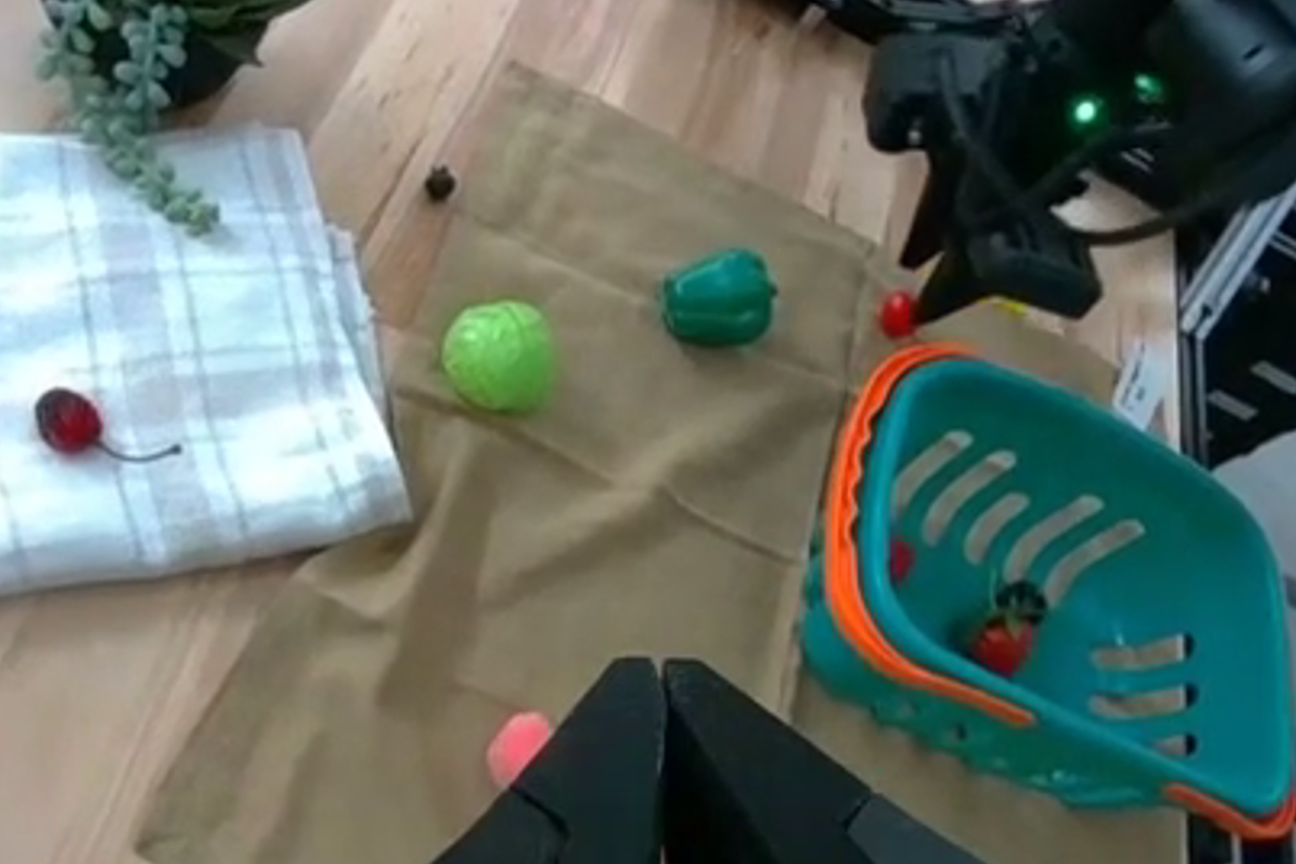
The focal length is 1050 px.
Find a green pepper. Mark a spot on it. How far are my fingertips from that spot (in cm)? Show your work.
Where the fingertips would meet: pixel (677, 713), depth ≈ 11.0 cm
Green pepper: pixel (720, 291), depth ≈ 51.1 cm
Ahead = object depth − fingertip depth = 51.1 − 11.0 = 40.1 cm
Right of the fingertips ≈ 5.8 cm
Down from the fingertips ≈ -13.6 cm
Total distance = √(ahead² + right² + down²) = √(40.1² + 5.8² + (-13.6)²) = 42.7 cm
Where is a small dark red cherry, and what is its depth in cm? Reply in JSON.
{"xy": [69, 420], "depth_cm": 37.8}
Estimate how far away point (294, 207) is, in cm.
46.2
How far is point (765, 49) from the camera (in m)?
0.659
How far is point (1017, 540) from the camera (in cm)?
54.1
